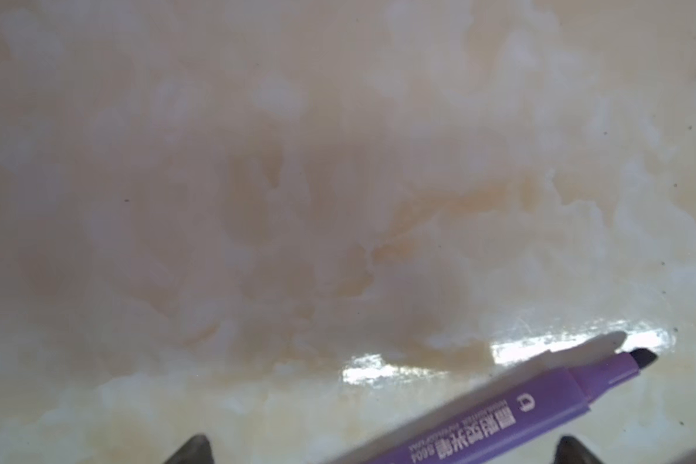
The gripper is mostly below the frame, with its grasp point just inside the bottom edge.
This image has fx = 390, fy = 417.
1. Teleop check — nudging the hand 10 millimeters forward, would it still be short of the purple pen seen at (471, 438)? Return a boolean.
true
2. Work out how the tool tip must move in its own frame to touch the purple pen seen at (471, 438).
It's 32 millimeters right, 29 millimeters down and 28 millimeters forward in the gripper's frame.
